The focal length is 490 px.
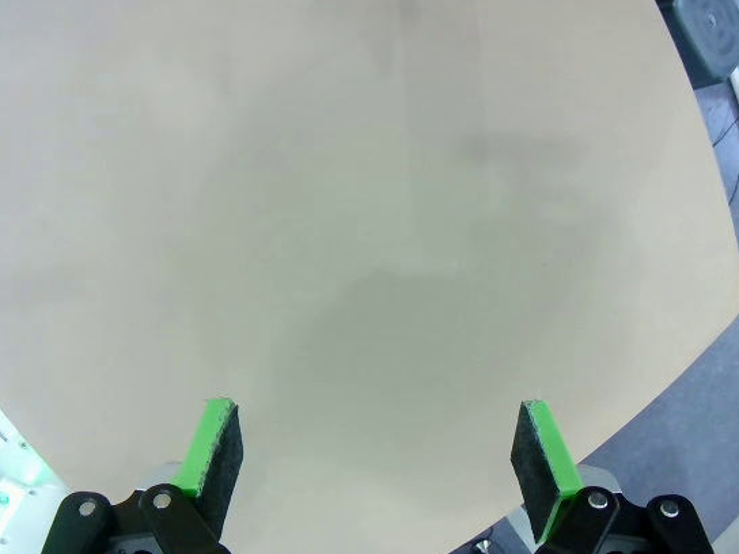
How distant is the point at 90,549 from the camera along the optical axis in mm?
71

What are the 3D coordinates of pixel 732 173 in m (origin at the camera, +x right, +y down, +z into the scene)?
(1.317, -0.389, 1.409)

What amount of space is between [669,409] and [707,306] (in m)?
1.499

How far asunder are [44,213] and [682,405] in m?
2.002

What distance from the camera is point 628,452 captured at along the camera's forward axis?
1562mm

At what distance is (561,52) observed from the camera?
0.305 meters

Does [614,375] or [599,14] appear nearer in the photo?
[599,14]

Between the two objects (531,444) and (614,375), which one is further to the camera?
(614,375)

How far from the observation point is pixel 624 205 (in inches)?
13.49

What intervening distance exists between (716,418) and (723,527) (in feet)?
3.076

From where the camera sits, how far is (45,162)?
9.86 inches

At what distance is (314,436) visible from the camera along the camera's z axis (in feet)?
1.075

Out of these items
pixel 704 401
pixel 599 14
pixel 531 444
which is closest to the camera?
pixel 531 444

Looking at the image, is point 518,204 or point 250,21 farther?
point 518,204

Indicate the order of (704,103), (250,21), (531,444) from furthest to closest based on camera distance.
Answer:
(704,103) > (250,21) > (531,444)

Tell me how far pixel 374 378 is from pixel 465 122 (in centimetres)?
18.0

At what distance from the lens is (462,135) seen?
0.998 feet

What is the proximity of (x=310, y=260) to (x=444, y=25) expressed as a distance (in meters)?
0.175

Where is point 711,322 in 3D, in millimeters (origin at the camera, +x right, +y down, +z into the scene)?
(331, 42, 394)

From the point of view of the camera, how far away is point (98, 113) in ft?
0.828

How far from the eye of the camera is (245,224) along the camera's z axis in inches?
11.32

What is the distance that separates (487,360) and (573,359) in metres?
0.079

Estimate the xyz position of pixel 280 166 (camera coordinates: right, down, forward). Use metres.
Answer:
(-0.053, -0.066, 0.285)
